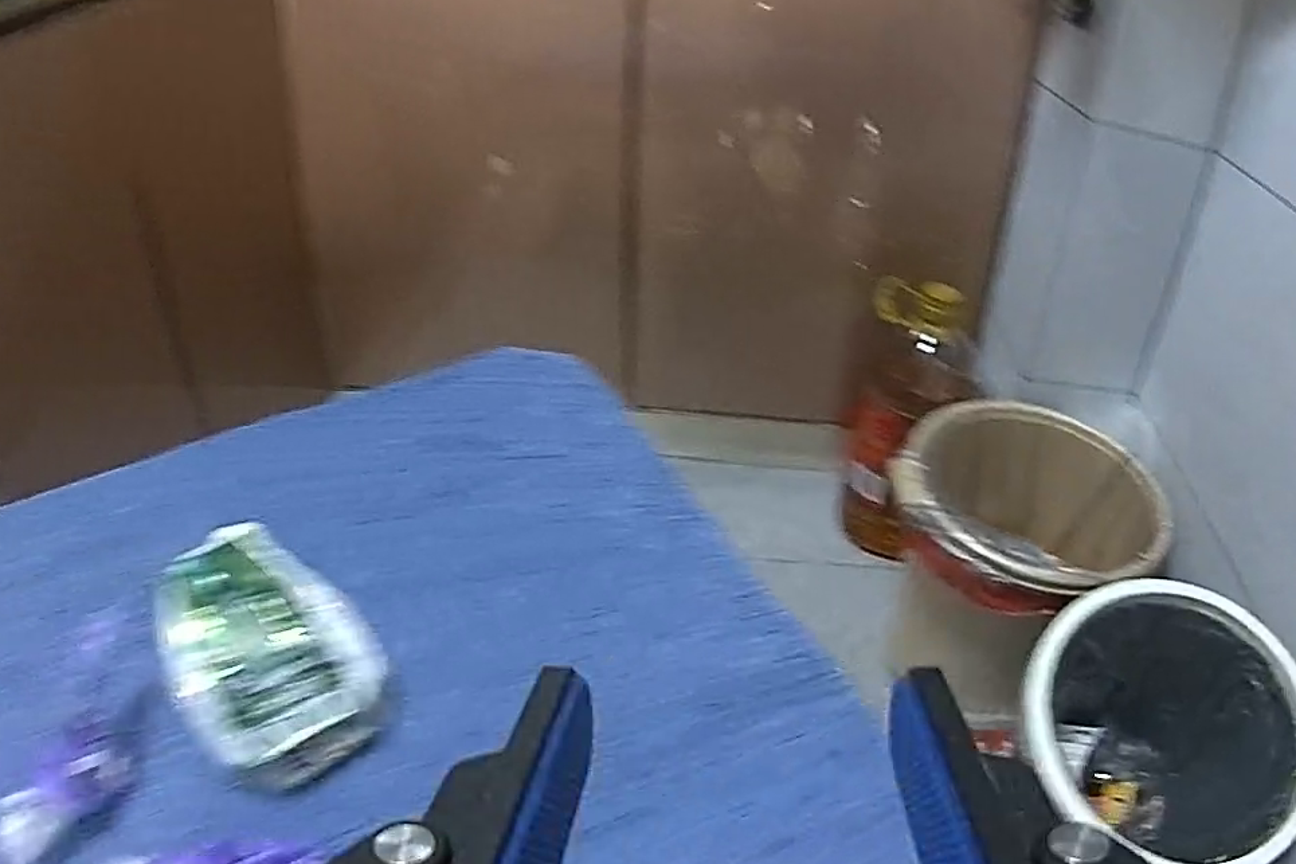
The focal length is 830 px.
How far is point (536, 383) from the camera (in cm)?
49.1
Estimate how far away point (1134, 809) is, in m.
0.62
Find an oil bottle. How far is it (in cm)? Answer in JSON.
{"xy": [921, 363], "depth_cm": 95.5}
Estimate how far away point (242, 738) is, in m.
0.27
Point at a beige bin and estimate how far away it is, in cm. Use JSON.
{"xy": [1025, 508], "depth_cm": 92.5}
